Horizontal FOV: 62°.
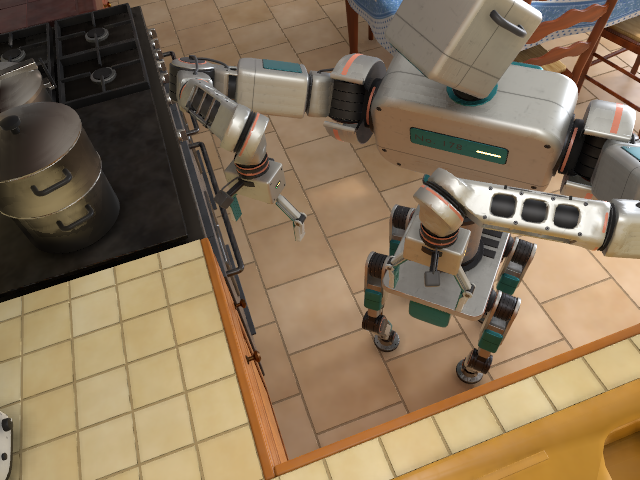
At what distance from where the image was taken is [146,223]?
1.323 m

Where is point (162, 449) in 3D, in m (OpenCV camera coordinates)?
(-0.288, 0.383, 0.970)

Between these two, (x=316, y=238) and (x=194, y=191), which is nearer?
(x=194, y=191)

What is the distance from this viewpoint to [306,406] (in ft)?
6.352

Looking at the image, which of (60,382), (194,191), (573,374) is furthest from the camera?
(194,191)

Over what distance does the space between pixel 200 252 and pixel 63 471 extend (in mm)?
519

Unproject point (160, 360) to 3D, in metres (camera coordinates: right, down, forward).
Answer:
(-0.325, 0.246, 1.083)

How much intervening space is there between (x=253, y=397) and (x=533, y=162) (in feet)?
2.406

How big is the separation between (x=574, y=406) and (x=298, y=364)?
48.44 inches

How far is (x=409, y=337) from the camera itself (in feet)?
6.795

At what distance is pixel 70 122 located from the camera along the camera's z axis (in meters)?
1.151

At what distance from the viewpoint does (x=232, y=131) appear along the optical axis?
2.935 ft

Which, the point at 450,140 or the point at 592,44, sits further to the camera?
the point at 592,44

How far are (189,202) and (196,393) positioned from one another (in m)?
0.534

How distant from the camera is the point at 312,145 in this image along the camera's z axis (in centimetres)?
281.4

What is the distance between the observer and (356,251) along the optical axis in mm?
2353

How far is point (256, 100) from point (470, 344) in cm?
131.5

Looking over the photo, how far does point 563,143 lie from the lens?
1.042 metres

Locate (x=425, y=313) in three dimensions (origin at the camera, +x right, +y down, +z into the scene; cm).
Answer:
(32.1, 22.3, 161.4)

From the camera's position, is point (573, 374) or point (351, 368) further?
point (351, 368)

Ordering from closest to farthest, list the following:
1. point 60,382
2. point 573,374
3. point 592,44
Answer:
point 573,374, point 60,382, point 592,44

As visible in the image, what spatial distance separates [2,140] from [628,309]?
215.0 cm

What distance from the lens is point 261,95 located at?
1.192 meters
